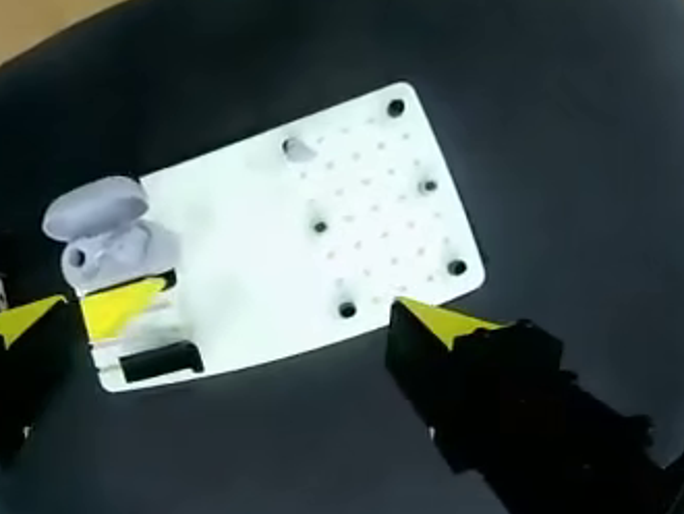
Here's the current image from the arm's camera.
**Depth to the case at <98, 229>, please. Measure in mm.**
I'd estimate 163 millimetres.

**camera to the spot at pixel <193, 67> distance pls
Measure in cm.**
Roughly 31.5 centimetres from the viewpoint.

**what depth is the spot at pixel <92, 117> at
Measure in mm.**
Roughly 315 millimetres from the viewpoint.

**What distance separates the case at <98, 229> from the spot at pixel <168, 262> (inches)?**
Roughly 1.3 inches.

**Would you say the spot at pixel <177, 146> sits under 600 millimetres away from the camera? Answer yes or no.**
Yes

